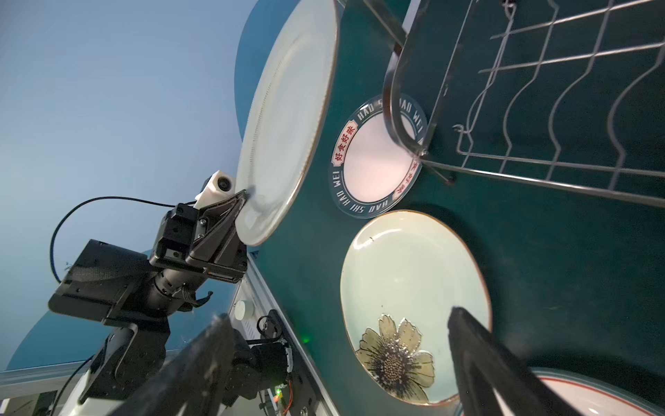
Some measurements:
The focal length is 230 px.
the dish rack at (580, 139) target offset from the gripper tips: Right by 224 mm / up by 35 mm / forward by 149 mm
